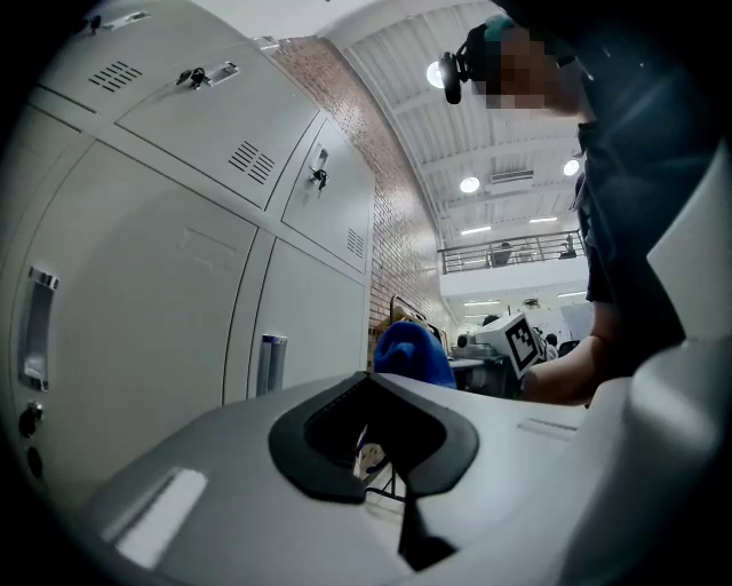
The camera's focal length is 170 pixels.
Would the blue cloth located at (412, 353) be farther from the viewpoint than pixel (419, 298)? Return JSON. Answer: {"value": false}
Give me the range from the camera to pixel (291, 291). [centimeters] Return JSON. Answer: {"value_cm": 26.2}
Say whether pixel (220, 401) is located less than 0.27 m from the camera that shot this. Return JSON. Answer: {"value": true}
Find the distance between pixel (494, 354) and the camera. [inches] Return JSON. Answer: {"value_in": 6.7}
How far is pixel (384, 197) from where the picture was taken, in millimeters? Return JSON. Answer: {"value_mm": 1849}
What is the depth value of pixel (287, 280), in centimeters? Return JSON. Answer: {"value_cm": 25.8}
